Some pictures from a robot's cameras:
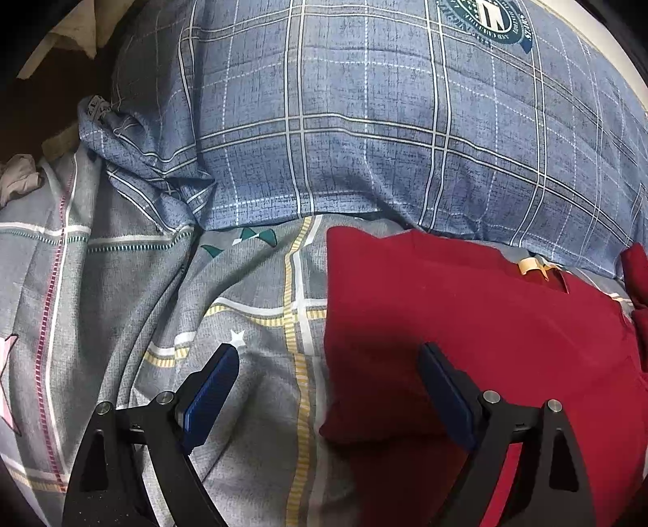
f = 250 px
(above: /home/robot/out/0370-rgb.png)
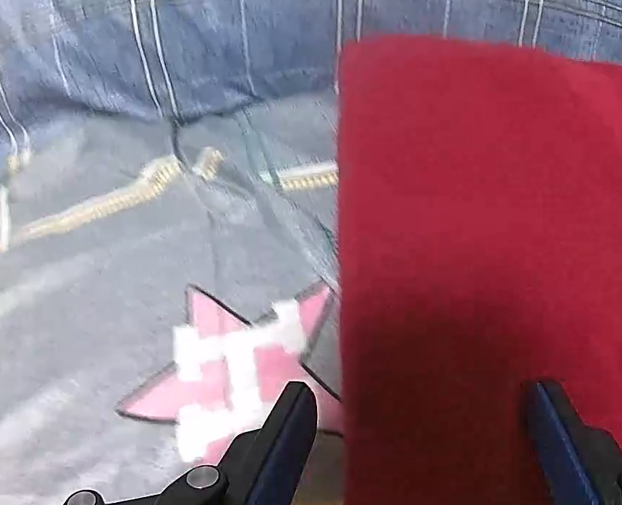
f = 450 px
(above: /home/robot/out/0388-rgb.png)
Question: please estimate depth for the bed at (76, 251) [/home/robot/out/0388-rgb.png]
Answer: About 247mm.

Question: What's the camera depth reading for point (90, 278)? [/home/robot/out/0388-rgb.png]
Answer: The camera is 232mm from point (90, 278).

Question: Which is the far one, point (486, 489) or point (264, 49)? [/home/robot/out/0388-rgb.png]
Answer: Point (264, 49) is the farther one.

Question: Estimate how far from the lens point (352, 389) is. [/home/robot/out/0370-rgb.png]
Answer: 119mm, roughly.

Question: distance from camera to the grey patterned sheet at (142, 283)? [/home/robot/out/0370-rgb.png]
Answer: I'd say 190mm.

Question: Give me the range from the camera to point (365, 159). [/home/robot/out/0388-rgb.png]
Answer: Roughly 188mm.

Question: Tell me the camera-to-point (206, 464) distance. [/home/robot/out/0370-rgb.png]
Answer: Approximately 98mm.

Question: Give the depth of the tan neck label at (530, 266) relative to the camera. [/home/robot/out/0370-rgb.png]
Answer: It's about 218mm away.

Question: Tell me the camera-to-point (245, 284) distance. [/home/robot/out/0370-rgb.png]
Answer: Point (245, 284) sits about 199mm away.

